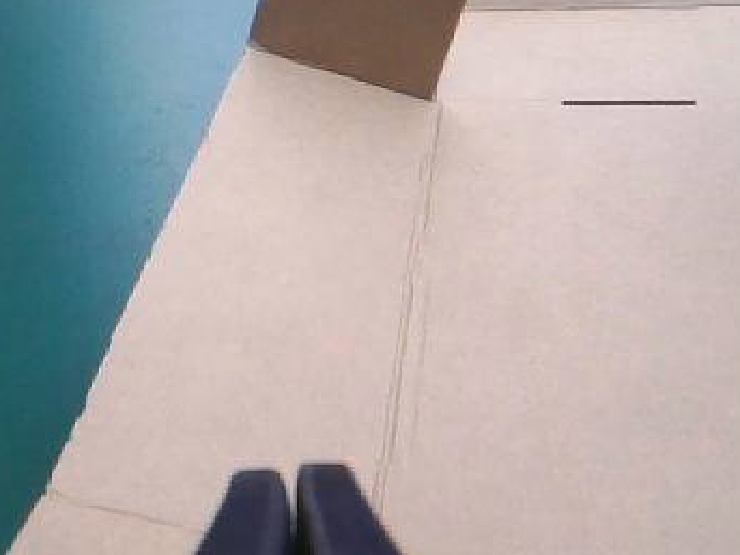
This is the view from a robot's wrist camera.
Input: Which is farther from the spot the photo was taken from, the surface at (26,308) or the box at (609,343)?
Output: The surface at (26,308)
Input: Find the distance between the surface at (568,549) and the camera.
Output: 11.0 inches
